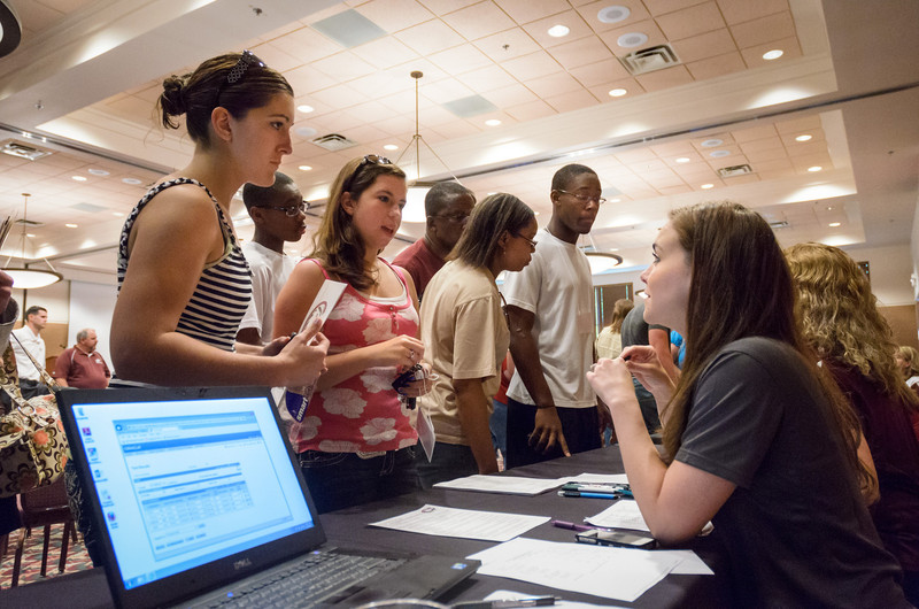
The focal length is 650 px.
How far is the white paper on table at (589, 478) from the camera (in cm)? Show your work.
Edges: (559, 479), (628, 481)
True span ≈ 16.5 cm
Span in the image = √((628 − 559)² + (481 − 479)²) = 69 px
Depth = focal length × true span ÷ span in the image = 650 × 16.5 ÷ 69 = 155.4 cm
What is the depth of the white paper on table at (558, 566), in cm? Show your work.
Edges: (468, 557), (663, 579)
True span ≈ 26.0 cm
Span in the image = √((663 − 468)² + (579 − 557)²) = 196 px
Depth = focal length × true span ÷ span in the image = 650 × 26.0 ÷ 196 = 86.2 cm
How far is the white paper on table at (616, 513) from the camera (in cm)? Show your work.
Edges: (584, 520), (647, 526)
True span ≈ 11.3 cm
Span in the image = √((647 − 584)² + (526 − 520)²) = 63 px
Depth = focal length × true span ÷ span in the image = 650 × 11.3 ÷ 63 = 116.6 cm
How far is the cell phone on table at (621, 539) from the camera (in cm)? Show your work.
Edges: (576, 534), (655, 542)
True span ≈ 12.2 cm
Span in the image = √((655 − 576)² + (542 − 534)²) = 79 px
Depth = focal length × true span ÷ span in the image = 650 × 12.2 ÷ 79 = 100.4 cm
